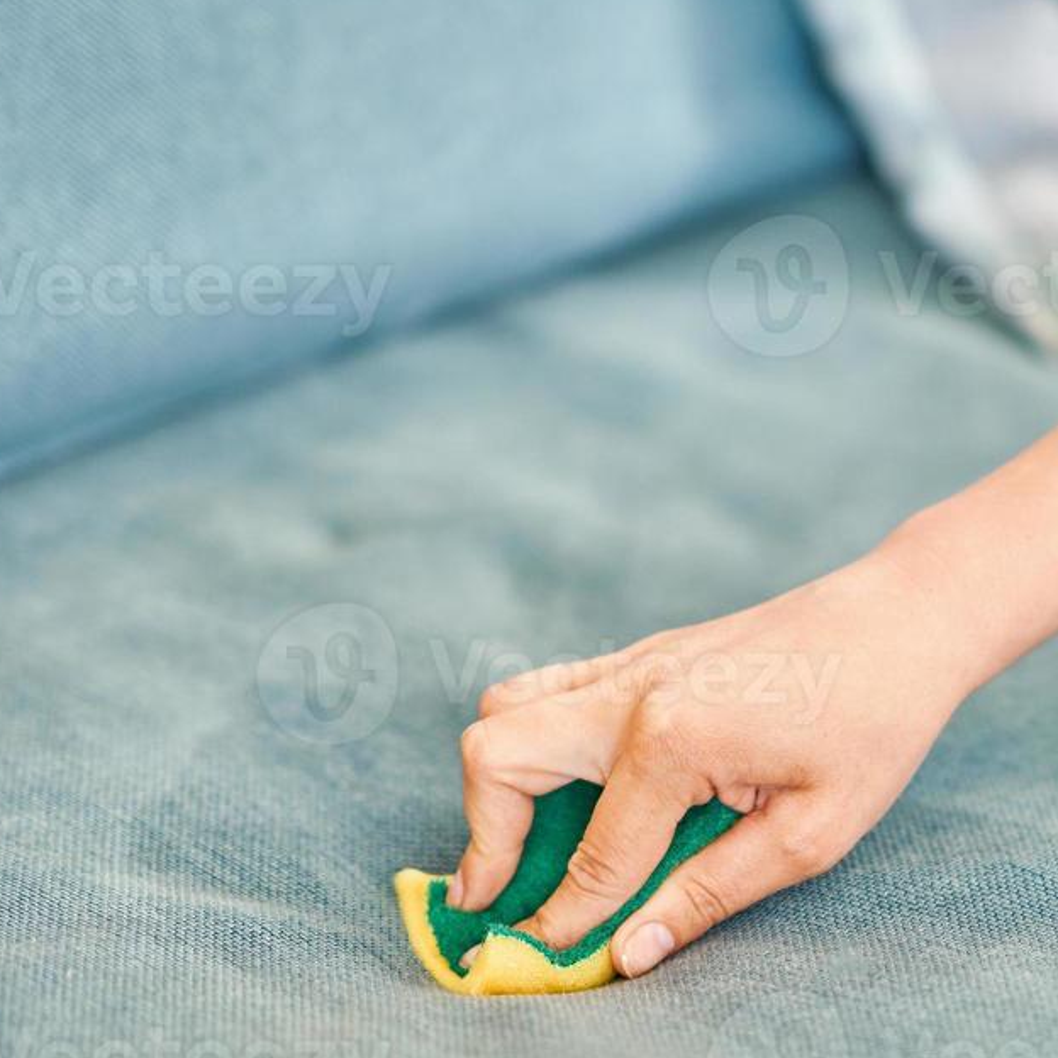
What does the green and yellow sponge measure across?
Answer:
About 2in.
longest dimension the green and yellow sponge
Answer:
About 4in.
